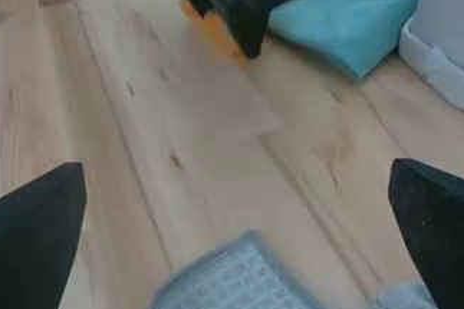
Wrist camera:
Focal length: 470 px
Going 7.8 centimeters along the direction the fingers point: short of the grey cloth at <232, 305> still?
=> nope
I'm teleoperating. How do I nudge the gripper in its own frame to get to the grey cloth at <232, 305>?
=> 0.6 centimeters to the right, 9.8 centimeters down, 5.9 centimeters forward
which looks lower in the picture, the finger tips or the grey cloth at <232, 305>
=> the grey cloth at <232, 305>
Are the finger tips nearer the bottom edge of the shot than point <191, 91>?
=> yep
